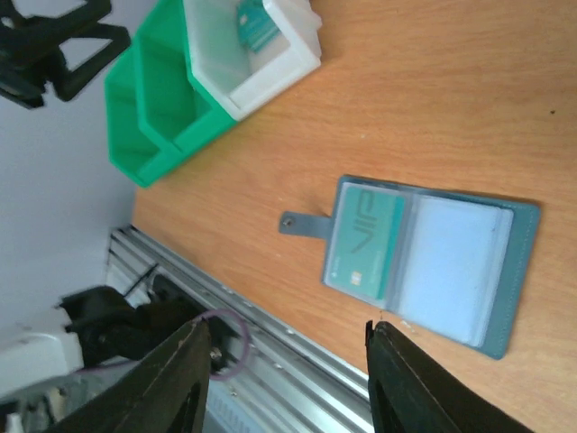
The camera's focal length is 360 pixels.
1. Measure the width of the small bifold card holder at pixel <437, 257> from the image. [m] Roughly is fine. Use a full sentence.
The width of the small bifold card holder at pixel <437, 257> is 0.10 metres.
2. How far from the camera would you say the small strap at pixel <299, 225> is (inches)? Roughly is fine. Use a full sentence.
The estimated depth of the small strap at pixel <299, 225> from the camera is 13 inches.
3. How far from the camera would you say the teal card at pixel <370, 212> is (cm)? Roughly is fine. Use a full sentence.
The distance from the camera to the teal card at pixel <370, 212> is 29 centimetres.
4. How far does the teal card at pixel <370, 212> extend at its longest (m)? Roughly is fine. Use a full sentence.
In the real world, the longest dimension of the teal card at pixel <370, 212> is about 0.09 metres.
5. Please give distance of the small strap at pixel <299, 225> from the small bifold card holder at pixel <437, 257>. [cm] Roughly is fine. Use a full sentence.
The small bifold card holder at pixel <437, 257> lies at a distance from the small strap at pixel <299, 225> of about 12 centimetres.
